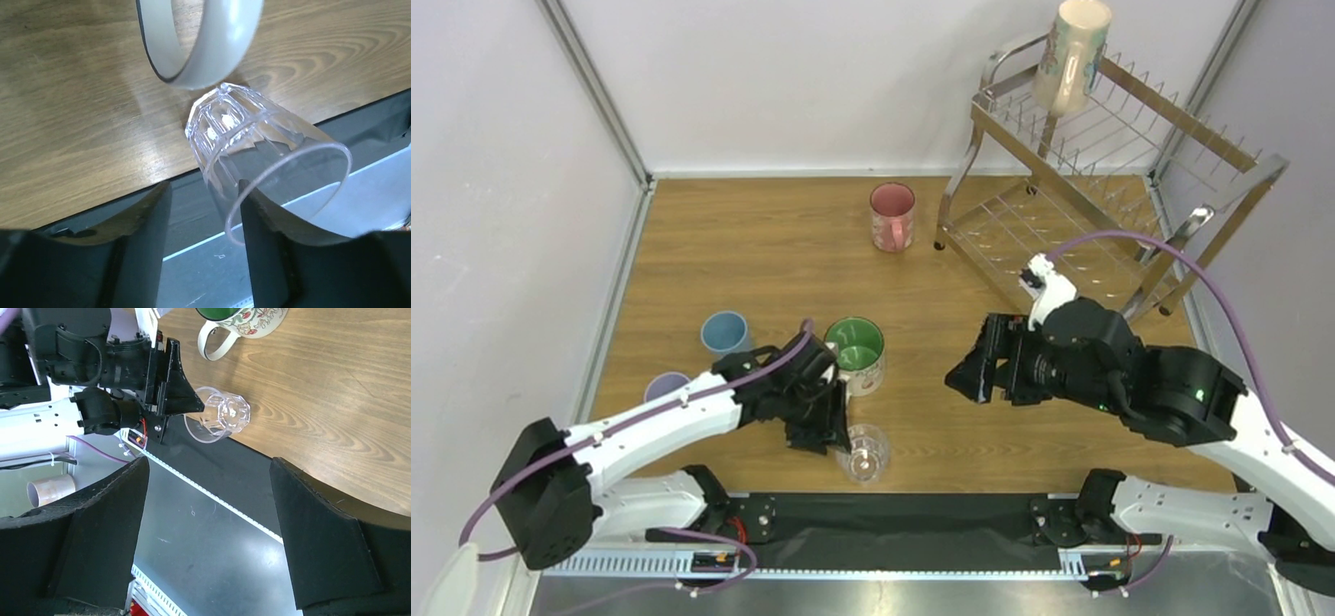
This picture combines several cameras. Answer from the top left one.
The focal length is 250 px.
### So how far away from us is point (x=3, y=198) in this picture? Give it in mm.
167 millimeters

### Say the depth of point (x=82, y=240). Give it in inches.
2.5 inches

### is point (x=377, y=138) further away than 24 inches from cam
no

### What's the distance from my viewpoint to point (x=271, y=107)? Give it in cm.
15.4 centimeters

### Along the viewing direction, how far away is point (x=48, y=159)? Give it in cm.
16.3 centimeters

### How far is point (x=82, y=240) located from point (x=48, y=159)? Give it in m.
0.125 meters

